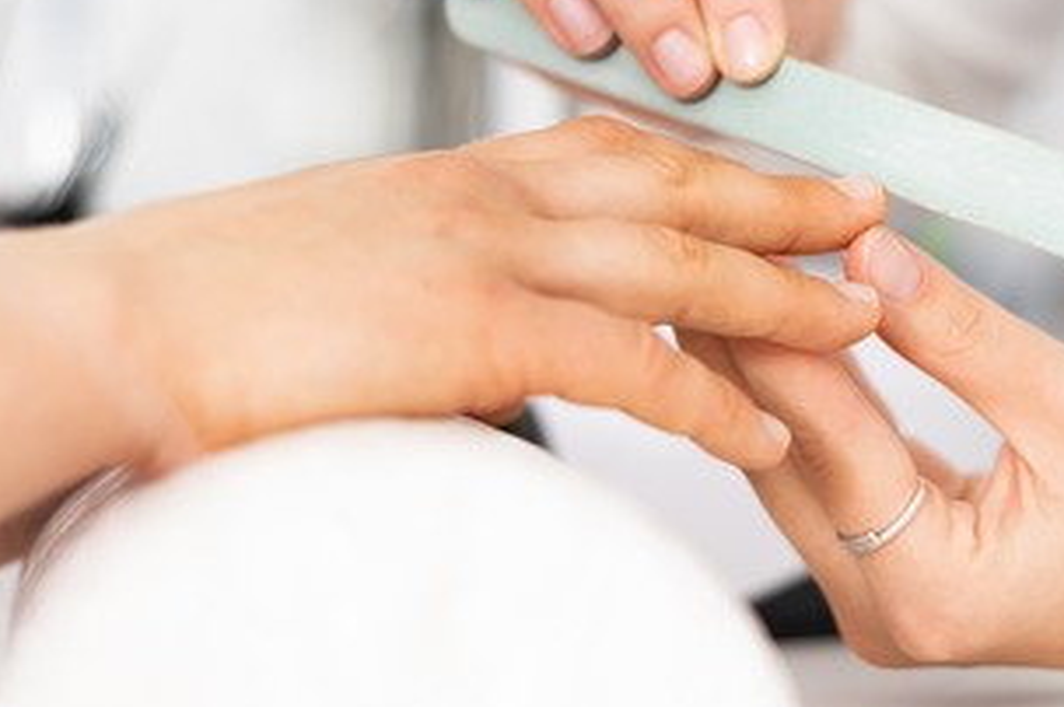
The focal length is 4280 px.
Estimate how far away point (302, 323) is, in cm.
84.8
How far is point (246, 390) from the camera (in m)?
0.839
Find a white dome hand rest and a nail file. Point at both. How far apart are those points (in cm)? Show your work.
White dome hand rest: at (379, 652), depth ≈ 78.0 cm
Nail file: at (883, 148), depth ≈ 96.8 cm
Gap in the image plane ≈ 13.5 cm
Depth gap = 96.8 - 78.0 = 18.8 cm
Distance = √(gap in the image plane² + depth gap²) = √(13.5² + 18.8²) = 23.1 cm
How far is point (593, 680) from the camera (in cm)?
79.2
